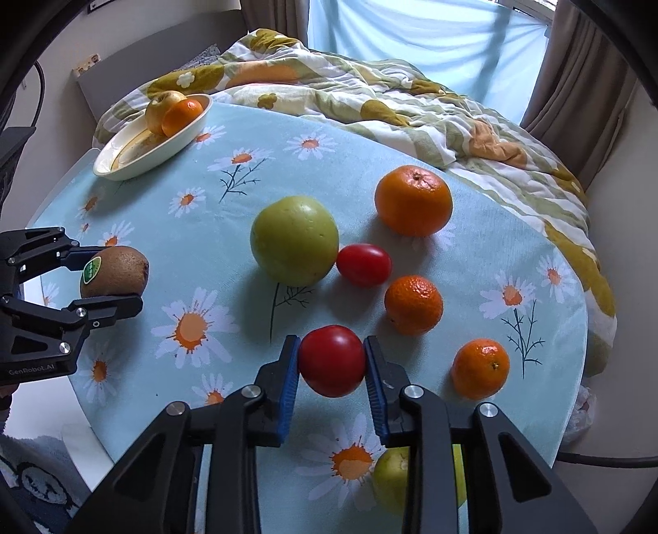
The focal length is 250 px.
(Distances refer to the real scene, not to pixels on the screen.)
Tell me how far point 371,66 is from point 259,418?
123.5 cm

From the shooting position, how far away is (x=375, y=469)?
0.328 ft

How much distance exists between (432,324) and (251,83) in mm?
977

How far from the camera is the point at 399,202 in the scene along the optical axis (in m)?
0.160

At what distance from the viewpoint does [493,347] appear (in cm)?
12.1

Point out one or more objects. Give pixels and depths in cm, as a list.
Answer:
- red tomato [331,360]: 9.9 cm
- green apple [294,240]: 13.3 cm

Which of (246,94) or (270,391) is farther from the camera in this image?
(246,94)

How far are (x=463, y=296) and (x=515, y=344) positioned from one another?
0.191 feet

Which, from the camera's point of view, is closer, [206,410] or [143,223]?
[206,410]

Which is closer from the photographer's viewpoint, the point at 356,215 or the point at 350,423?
the point at 350,423

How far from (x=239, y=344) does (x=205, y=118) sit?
0.933 ft

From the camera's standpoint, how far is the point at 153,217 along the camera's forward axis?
0.200 meters

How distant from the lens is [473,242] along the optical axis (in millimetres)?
189

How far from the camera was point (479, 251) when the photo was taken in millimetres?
185

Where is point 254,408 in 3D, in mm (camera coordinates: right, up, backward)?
(-24, -41, -71)

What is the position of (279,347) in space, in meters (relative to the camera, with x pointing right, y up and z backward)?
(-0.030, -0.041, -0.150)

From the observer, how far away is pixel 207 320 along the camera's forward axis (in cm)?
15.6

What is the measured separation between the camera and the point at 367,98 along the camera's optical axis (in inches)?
22.20
